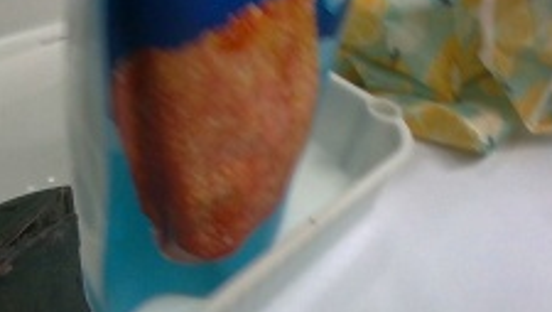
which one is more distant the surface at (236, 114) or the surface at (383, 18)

The surface at (383, 18)

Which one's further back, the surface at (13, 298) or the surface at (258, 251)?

The surface at (258, 251)

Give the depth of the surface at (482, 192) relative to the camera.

26.9 centimetres

